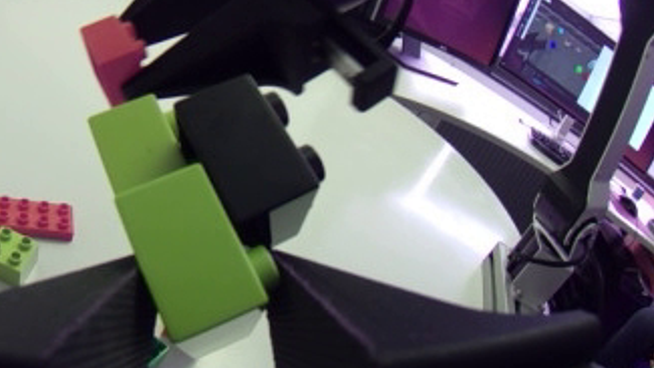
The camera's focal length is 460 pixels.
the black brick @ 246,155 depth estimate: 0.098 m
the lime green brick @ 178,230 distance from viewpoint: 0.086 m
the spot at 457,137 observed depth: 1.623 m
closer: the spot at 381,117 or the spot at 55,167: the spot at 55,167
